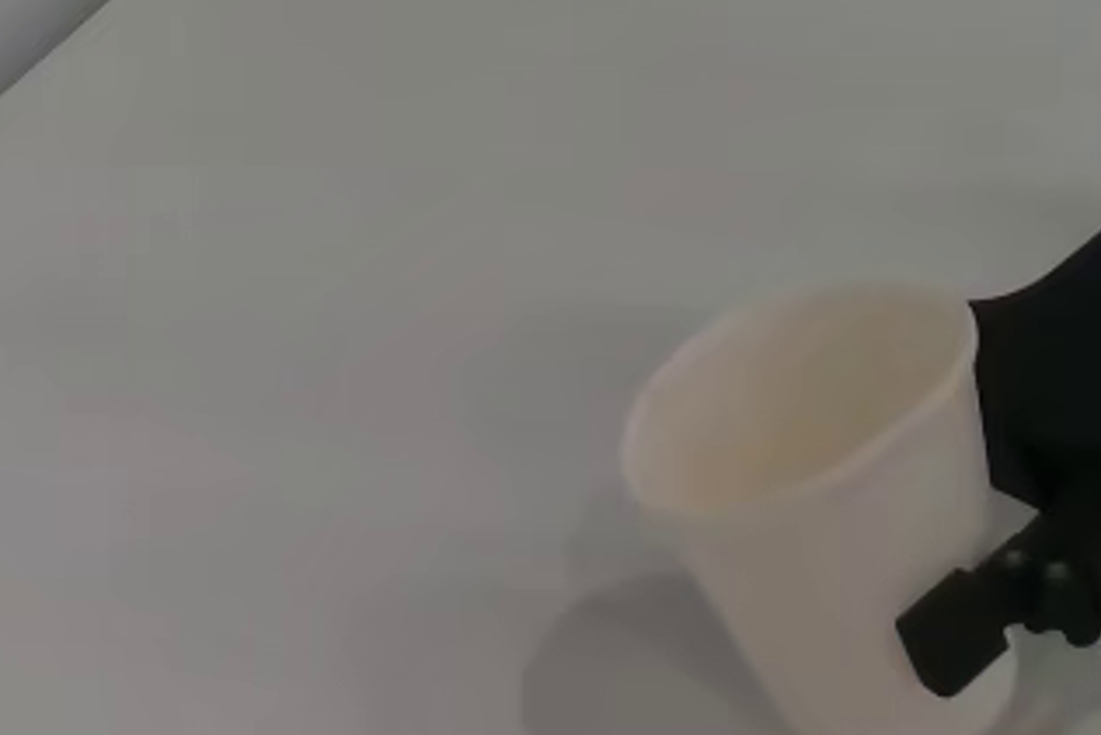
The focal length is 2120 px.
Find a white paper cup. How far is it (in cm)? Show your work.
Position in the image: (803, 451)
Endpoints: (679, 550), (991, 514)
Span in the image = √((991 − 679)² + (550 − 514)²) = 314 px
Real span ≈ 6.4 cm
Depth = focal length × real span / span in the image = 2120 × 6.4 / 314 = 43.2 cm
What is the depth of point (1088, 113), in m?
0.754
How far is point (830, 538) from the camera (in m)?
0.417
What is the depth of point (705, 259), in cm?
65.7
